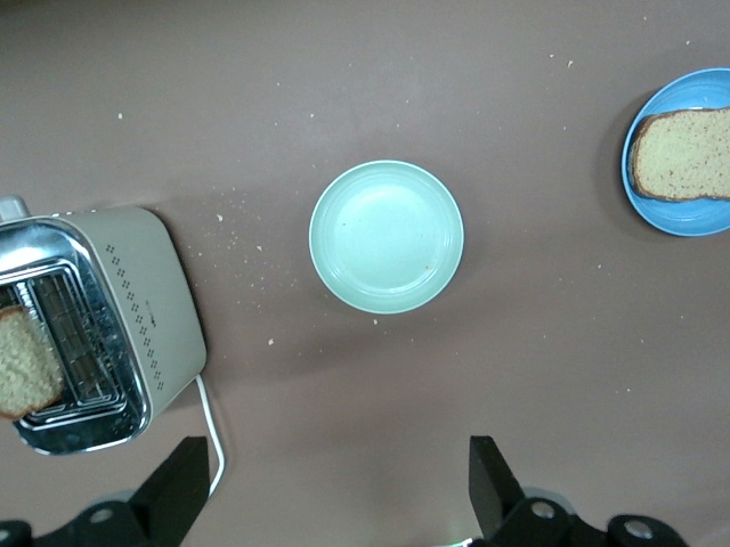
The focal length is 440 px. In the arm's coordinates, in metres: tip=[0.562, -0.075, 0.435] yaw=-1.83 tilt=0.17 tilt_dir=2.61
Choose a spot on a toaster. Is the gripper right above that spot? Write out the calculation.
Toaster: pixel (97, 274)
Where the gripper would land: (375, 244)
Offset right in the image ≈ -0.266 m
Offset up in the image ≈ 0.004 m
Image right, in the arm's axes = (cos(yaw), sin(yaw)) = (cos(-1.83), sin(-1.83)) = (-0.256, -0.967)
Image up, in the arm's axes = (-sin(yaw), cos(yaw)) = (0.967, -0.256)
Move = offset right * image right + offset up * image up = -0.266 * (-0.256, -0.967) + 0.004 * (0.967, -0.256) = (0.072, 0.256) m
Goal = tip + move = (0.562, -0.075) + (0.072, 0.256) = (0.634, 0.181) m
Distance to move = sqrt(0.072^2 + 0.256^2) = 0.266 m
Lined up (within 0.02 m)? 0.266 >= 0.02, so no
